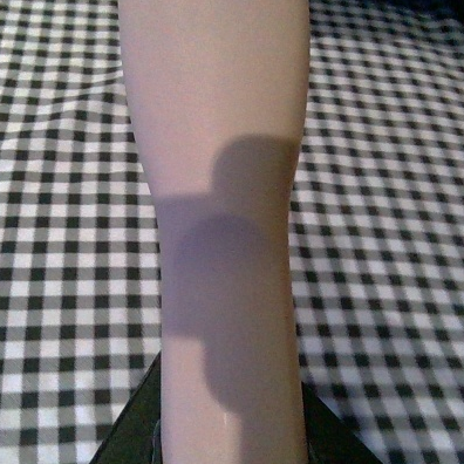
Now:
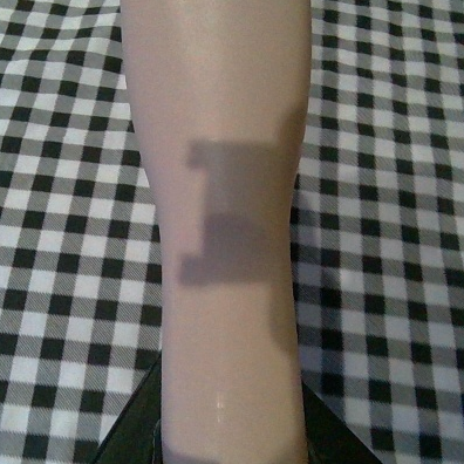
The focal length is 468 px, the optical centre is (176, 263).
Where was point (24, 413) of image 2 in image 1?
[55, 376]
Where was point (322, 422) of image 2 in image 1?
on the gripper
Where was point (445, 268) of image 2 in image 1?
[325, 248]
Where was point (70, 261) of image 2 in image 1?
[71, 272]
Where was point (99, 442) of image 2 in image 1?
[111, 388]
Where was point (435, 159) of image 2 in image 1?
[309, 179]
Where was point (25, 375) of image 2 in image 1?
[51, 352]
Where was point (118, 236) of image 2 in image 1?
[102, 251]
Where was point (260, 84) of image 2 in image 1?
moved
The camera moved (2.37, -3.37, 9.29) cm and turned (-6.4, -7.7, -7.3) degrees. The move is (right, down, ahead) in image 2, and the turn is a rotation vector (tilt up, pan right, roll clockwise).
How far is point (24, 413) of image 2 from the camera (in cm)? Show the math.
Match in image 1: (55, 376)
Lens distortion: small
Without the rotation = (55, 376) rotated by (6.4, 7.7, 7.3) degrees = (112, 308)
Parallax in y = 308 - 413 = -105 px
Pixels from centre = 308 - 263 = 45 px
Depth = (focal length · move down - pixels from centre · move ahead) / parallax = (468 · (-3.37) - 45 · 9.29) / (-105) = (-1577.16 - 418.05) / (-105) = -1995.21 / (-105) = 19.0 cm
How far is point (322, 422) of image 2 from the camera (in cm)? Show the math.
Match in image 1: it moves with the camera, so can't triangulate
Depth ≈ 7.7 cm
